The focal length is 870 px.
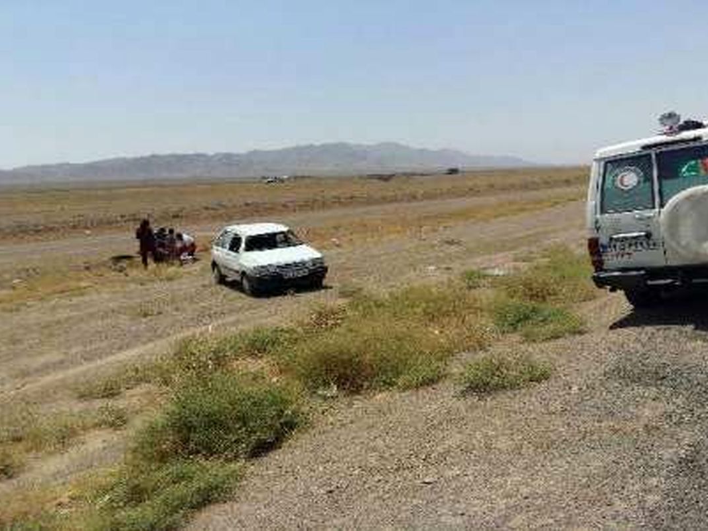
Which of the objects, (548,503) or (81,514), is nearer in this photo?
(548,503)

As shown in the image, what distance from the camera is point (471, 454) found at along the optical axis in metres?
6.95

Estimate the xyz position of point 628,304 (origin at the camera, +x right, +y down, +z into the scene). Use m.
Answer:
(3.93, 0.56, 12.44)

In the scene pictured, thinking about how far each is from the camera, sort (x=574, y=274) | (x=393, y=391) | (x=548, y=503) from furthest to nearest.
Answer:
(x=574, y=274), (x=393, y=391), (x=548, y=503)

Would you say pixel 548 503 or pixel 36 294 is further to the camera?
pixel 36 294

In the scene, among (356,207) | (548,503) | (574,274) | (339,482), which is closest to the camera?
(548,503)

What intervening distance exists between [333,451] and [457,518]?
7.27ft

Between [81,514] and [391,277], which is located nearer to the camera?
[81,514]

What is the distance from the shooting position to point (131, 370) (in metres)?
14.3

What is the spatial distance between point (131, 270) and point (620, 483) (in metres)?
27.1

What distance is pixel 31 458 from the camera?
10.6m

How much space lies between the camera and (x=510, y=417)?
24.9 feet

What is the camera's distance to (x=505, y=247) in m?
29.3

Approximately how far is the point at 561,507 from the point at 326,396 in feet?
16.2

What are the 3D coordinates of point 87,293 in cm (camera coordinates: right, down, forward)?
(-786, 83, 2563)

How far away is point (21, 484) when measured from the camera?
32.0 ft

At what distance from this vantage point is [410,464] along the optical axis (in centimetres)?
706

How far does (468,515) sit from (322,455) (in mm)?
2223

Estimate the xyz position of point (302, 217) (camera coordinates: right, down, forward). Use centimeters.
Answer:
(-349, -325, 5853)

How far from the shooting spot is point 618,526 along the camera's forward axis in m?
5.28

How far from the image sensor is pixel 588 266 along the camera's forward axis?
18811 mm

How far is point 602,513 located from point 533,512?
1.49ft

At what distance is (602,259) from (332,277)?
45.5 feet
